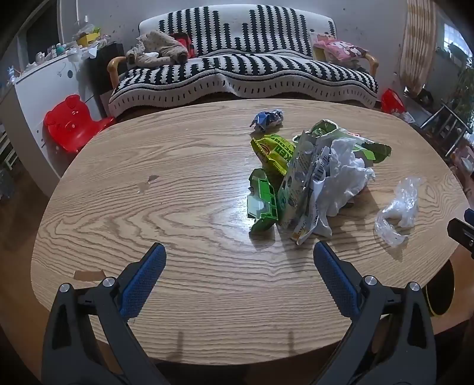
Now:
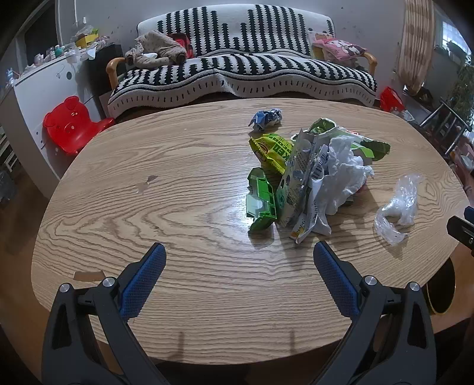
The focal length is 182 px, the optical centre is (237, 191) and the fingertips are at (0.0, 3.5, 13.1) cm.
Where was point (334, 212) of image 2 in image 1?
[335, 213]
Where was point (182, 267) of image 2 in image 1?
[184, 267]
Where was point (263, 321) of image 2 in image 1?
[264, 322]
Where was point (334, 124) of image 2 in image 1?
[335, 125]
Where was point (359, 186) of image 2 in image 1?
[360, 188]
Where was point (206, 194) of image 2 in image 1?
[207, 195]
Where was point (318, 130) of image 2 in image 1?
[320, 132]
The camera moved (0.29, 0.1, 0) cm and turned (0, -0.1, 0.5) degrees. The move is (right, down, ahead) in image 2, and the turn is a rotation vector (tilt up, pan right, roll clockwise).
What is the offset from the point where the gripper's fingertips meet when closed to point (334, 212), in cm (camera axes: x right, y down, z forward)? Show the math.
In image 1: (335, 213)
Lens distortion: too large to triangulate
Depth ≈ 18.7 cm
Right of the camera ≈ 11.1 cm
Down from the camera ≈ 2.3 cm
From the fingertips = (right, down, depth) − fingertips = (11.1, 2.3, 18.7) − (0.0, 3.5, 13.1) = (11.1, -1.2, 5.6) cm
Would the fingertips close on that exact spot? no
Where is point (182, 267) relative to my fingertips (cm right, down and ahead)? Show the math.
In image 1: (184, 267)
Lens distortion: small
With the camera's turn undone = (184, 267) rotated by (0, 0.1, -0.5) degrees = (185, 267)
Parallax in x = 185 − 182 = 3 px, too small to triangulate
Depth ≈ 18.2 cm
Right of the camera ≈ -6.0 cm
Down from the camera ≈ 8.3 cm
From the fingertips = (right, down, depth) − fingertips = (-6.0, 8.3, 18.2) − (0.0, 3.5, 13.1) = (-6.0, 4.8, 5.1) cm
Would the fingertips close on that exact spot? no
